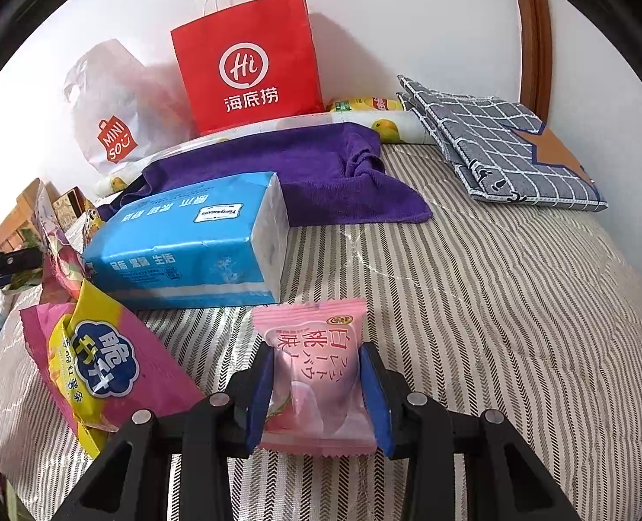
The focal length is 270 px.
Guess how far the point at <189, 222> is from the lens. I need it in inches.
~5.4 in
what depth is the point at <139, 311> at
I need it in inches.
~6.7 in
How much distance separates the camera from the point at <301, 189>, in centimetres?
~20.3 cm
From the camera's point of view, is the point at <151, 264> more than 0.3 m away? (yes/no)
No
